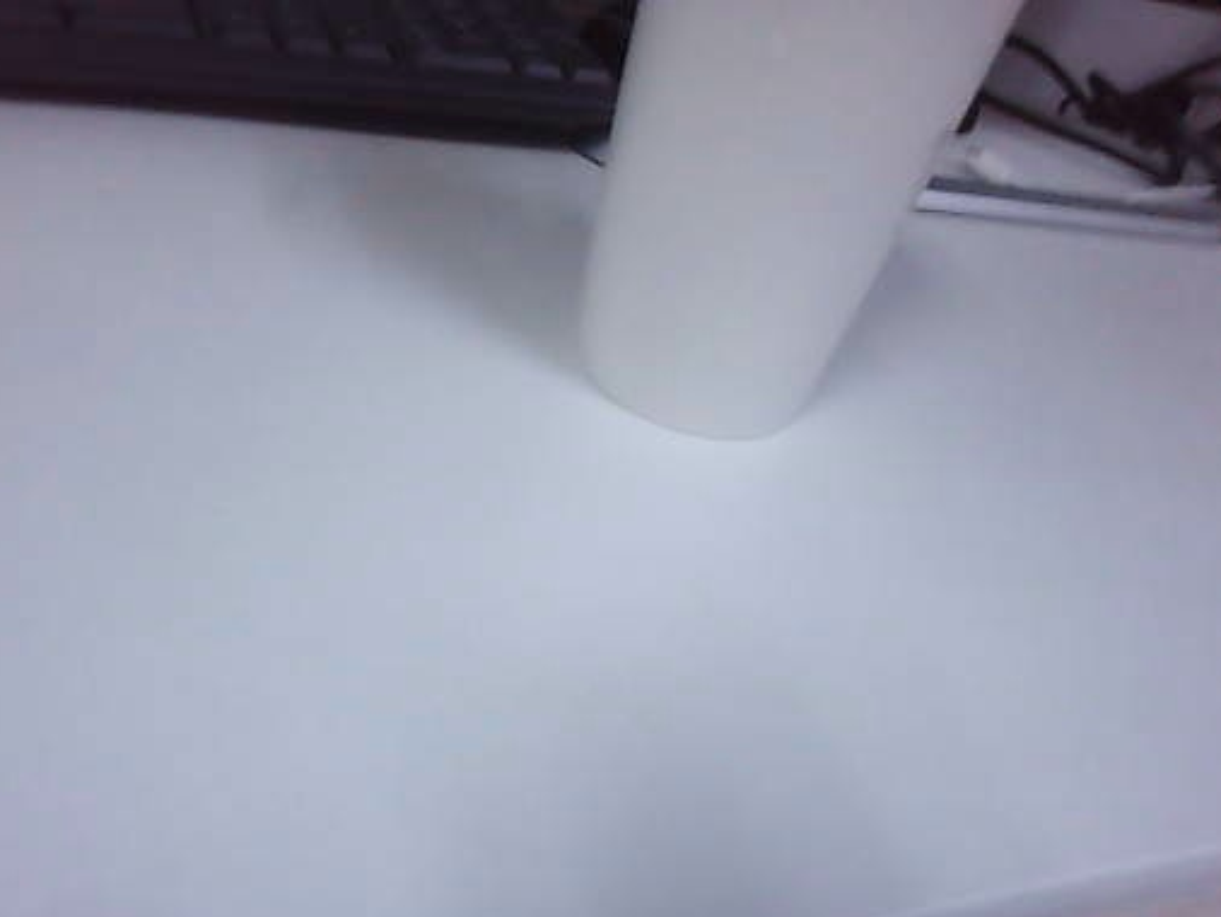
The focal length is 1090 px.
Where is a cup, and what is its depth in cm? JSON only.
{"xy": [754, 218], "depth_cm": 24.7}
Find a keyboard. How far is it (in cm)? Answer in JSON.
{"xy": [273, 49], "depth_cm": 34.4}
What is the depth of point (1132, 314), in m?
0.425
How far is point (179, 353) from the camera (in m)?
0.261
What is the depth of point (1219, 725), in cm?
25.5
